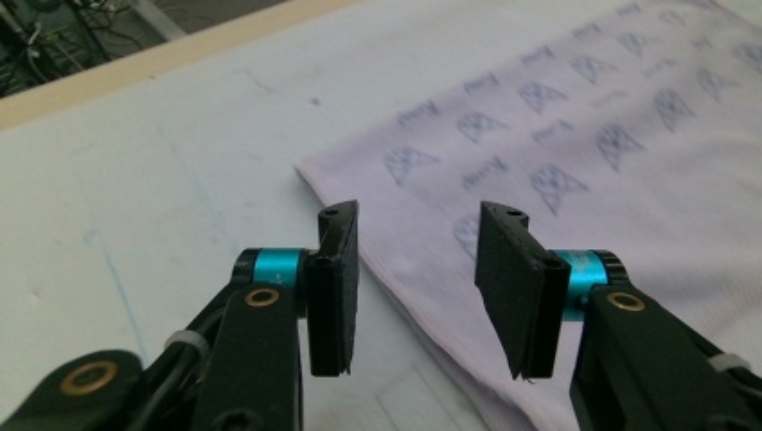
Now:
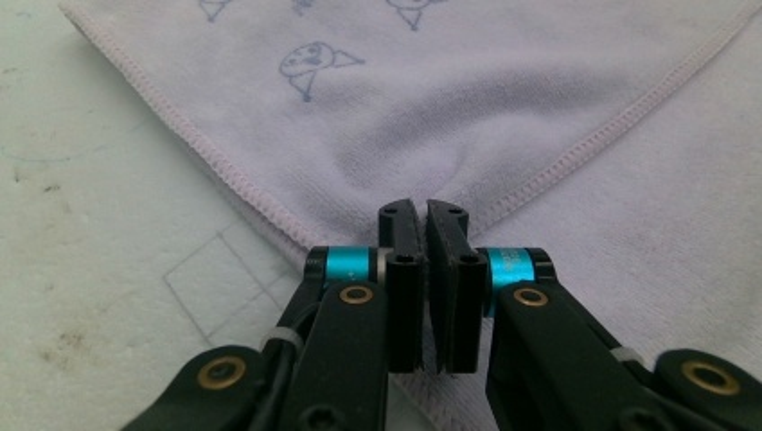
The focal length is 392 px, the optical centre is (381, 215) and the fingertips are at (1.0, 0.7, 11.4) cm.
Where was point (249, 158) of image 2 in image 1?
[437, 308]
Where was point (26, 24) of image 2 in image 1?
[259, 165]
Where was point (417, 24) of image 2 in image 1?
[558, 211]
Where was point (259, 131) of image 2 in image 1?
[443, 288]
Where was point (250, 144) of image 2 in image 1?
[437, 296]
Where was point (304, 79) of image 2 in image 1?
[473, 247]
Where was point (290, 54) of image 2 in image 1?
[462, 223]
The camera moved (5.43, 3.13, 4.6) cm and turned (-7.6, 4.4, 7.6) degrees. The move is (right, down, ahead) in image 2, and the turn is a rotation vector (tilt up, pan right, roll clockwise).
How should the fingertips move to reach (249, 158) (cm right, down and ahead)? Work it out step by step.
Match in image 1: (437, 308)
Lens distortion: small
With the camera's turn undone = (437, 308) rotated by (7.6, -4.4, -7.6) degrees = (414, 248)
Parallax in x = 414 - 249 = 165 px
Pixels from centre = 414 - 381 = 33 px
Depth = (focal length · move right - pixels from centre · move ahead) / parallax = (392 · 5.43 - 33 · 4.6) / 165 = (2128.56 - 151.8) / 165 = 1976.76 / 165 = 12.0 cm
Right of the camera = (x - centre x) · depth / focal length = (249 - 381) · 12.0 / 392 = -4.0 cm
Down from the camera = (y - centre y) · depth / focal length = (158 - 215) · 12.0 / 392 = -1.7 cm
From the fingertips = (right, down, depth) - fingertips = (-4.0, -1.7, 12.0) - (1.0, 0.7, 11.4) = (-5.0, -2.4, 0.6) cm
Would closing now pinch that exact spot? no
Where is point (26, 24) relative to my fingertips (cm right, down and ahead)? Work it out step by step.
Match in image 1: (259, 165)
Lens distortion: small
With the camera's turn undone = (259, 165) rotated by (7.6, -4.4, -7.6) degrees = (212, 129)
Parallax in x = 212 - 26 = 186 px
Pixels from centre = 212 - 381 = -169 px
Depth = (focal length · move right - pixels from centre · move ahead) / parallax = (392 · 5.43 - (-169) · 4.6) / 186 = (2128.56 - (-777.4)) / 186 = 2905.96 / 186 = 15.6 cm
Right of the camera ≈ -14.3 cm
Down from the camera ≈ -7.7 cm
From the fingertips = (right, down, depth) - fingertips = (-14.3, -7.7, 15.6) - (1.0, 0.7, 11.4) = (-15.3, -8.4, 4.2) cm
Would closing now pinch that exact spot? no
